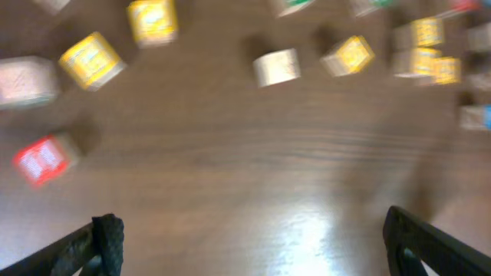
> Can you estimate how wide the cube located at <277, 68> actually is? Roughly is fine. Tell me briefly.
Roughly 3 cm.
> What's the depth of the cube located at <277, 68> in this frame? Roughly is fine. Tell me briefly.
Looks like 26 cm.
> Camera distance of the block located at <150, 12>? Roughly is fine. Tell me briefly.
Estimated at 22 cm.
